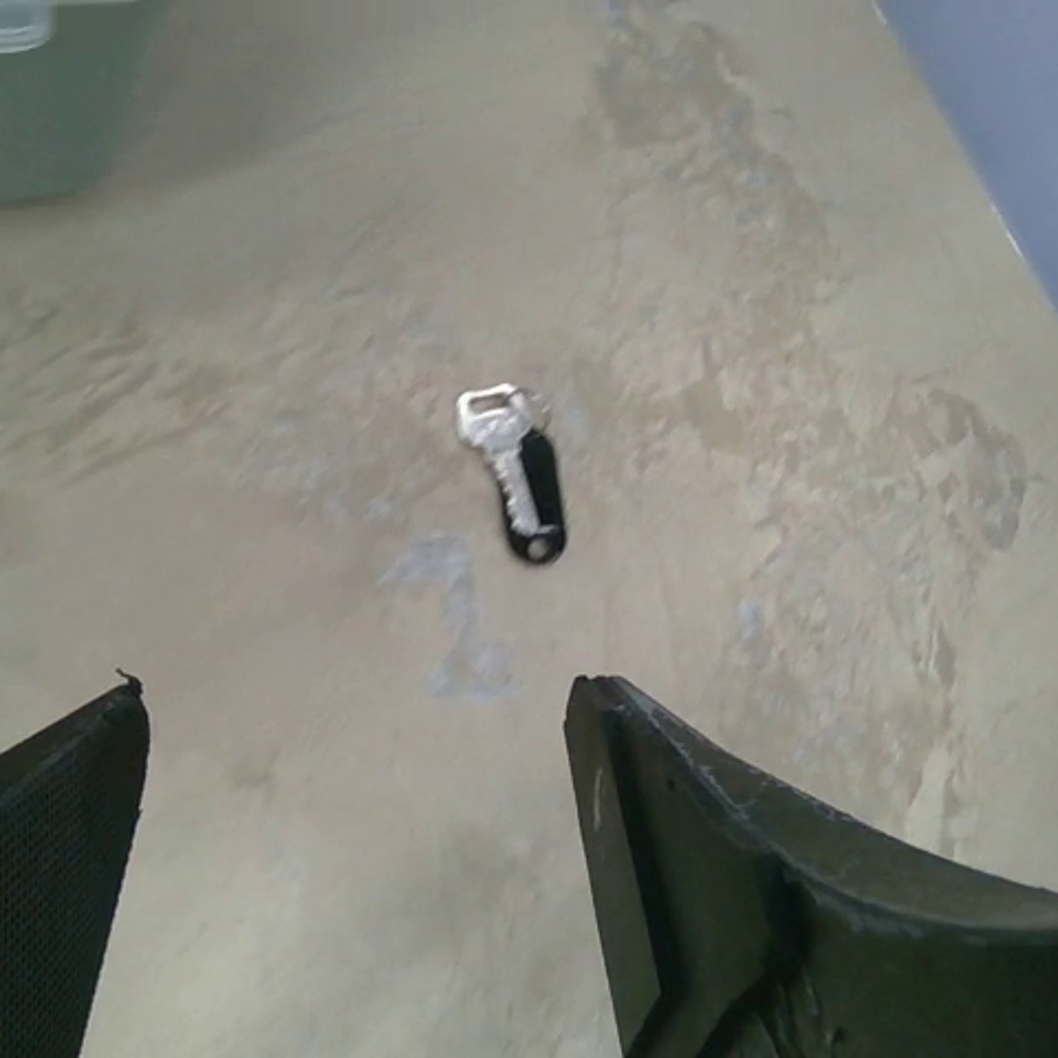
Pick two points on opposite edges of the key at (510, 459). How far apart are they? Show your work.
Real size ~ 6.3 cm
Edge pixels: (496, 386), (531, 563)
Size in the image = sqrt((531 - 496)**2 + (563 - 386)**2) = 180 px
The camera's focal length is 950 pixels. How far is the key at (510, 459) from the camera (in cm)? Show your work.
Depth = focal length * real size / size in the image = 950 * 6.3 / 180 = 33.2 cm
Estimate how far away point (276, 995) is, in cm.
26.7
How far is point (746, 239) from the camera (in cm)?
38.8
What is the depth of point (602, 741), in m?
0.13
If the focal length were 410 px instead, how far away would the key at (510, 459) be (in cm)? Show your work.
Depth = focal length * real size / size in the image = 410 * 6.3 / 180 = 14.3 cm
